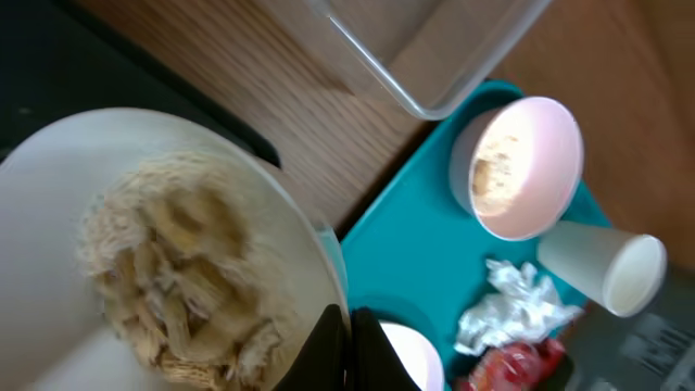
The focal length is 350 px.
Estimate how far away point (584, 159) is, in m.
0.377
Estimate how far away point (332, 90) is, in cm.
26.4
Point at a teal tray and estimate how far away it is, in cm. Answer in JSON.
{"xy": [418, 246], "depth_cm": 32.4}
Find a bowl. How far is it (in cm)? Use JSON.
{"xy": [534, 118], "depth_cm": 29.0}
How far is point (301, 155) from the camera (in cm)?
26.8
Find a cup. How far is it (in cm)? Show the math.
Location: (609, 261)
Opposite edges: (581, 291), (621, 231)
Apparent span = √((621 − 581)² + (291 − 231)²) = 72 px
Real span ≈ 6.5 cm
Depth = focal length × real span / apparent span = 350 × 6.5 / 72 = 31.6 cm
